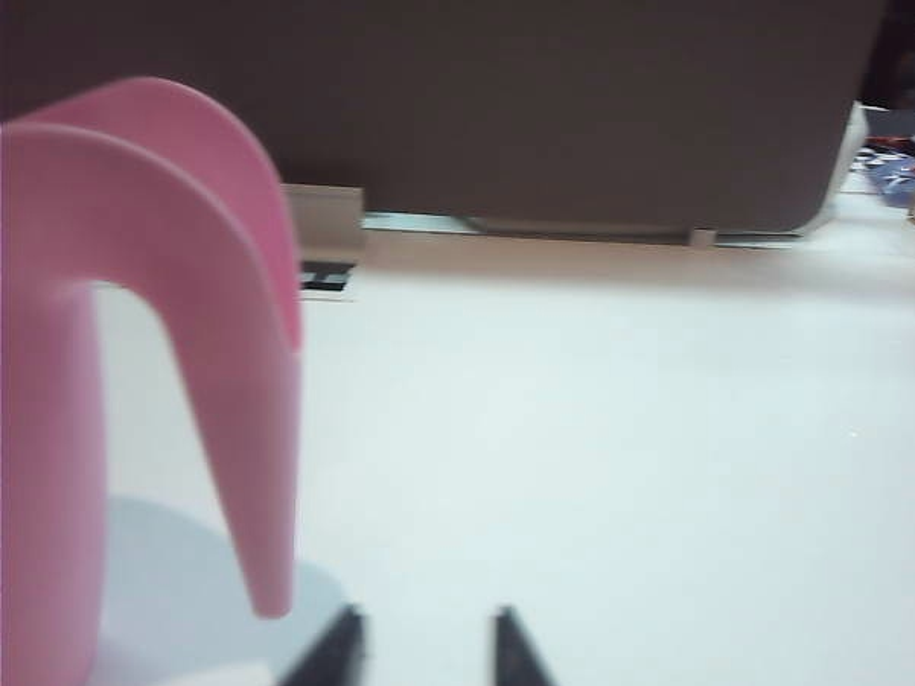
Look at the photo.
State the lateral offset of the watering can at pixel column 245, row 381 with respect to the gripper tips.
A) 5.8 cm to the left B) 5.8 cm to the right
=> A
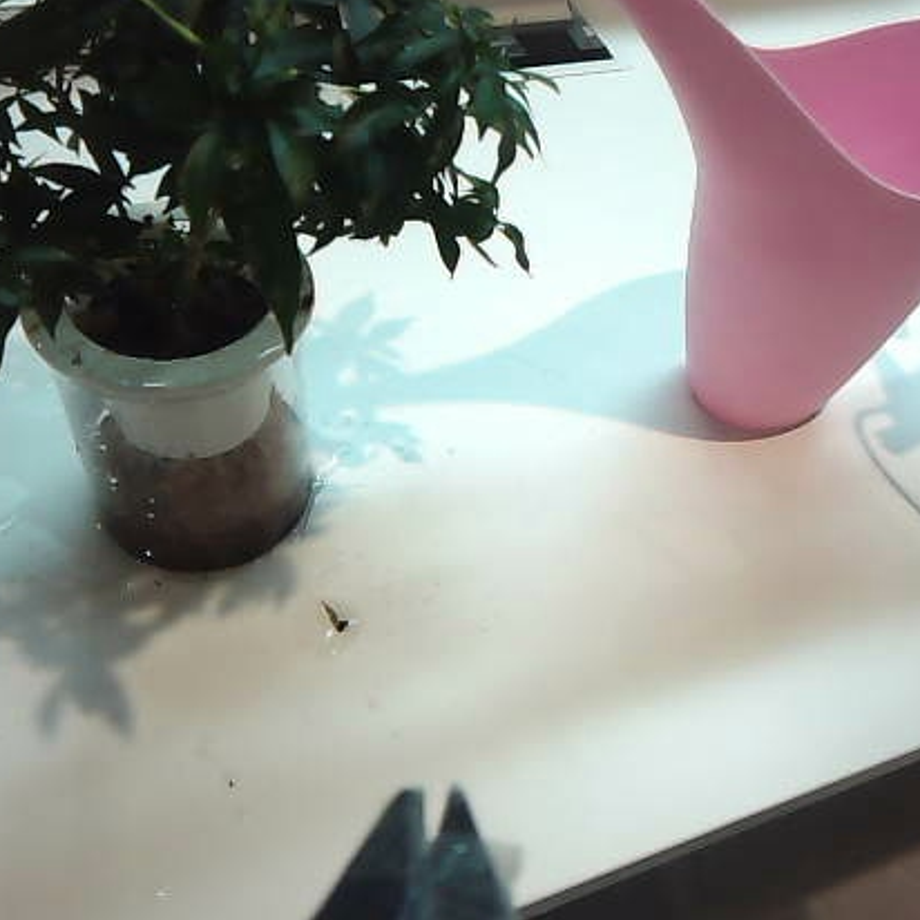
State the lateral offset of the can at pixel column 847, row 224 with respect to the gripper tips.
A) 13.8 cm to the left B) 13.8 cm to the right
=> B
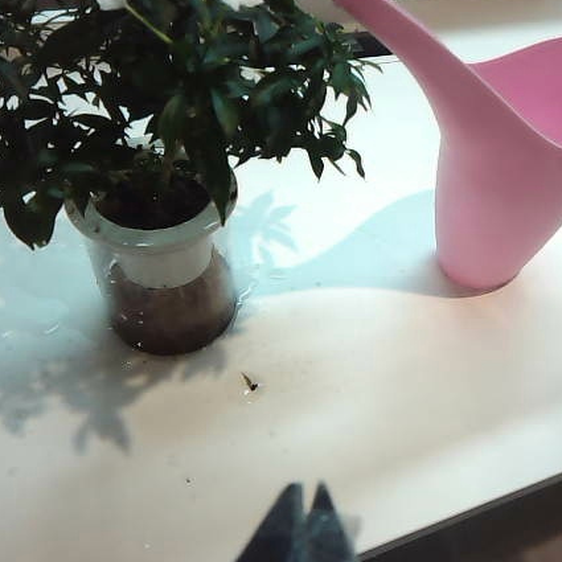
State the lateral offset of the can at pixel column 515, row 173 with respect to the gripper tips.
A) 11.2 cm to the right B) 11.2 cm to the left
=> A
